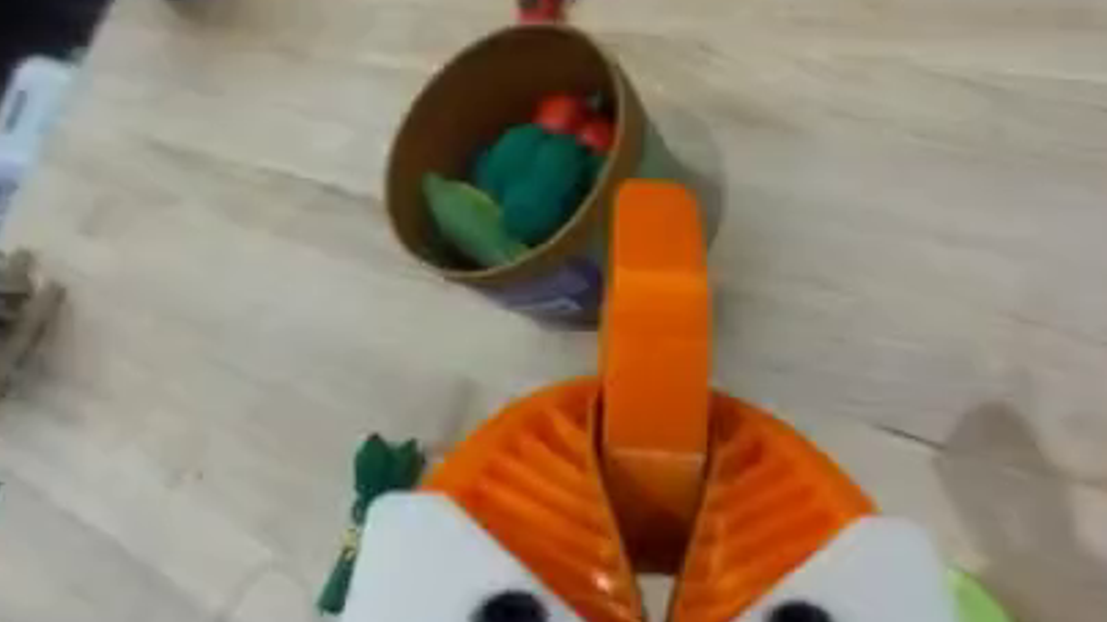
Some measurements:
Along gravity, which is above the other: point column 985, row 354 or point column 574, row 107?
point column 574, row 107
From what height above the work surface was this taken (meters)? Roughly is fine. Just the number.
0.44
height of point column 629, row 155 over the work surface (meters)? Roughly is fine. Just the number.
0.09
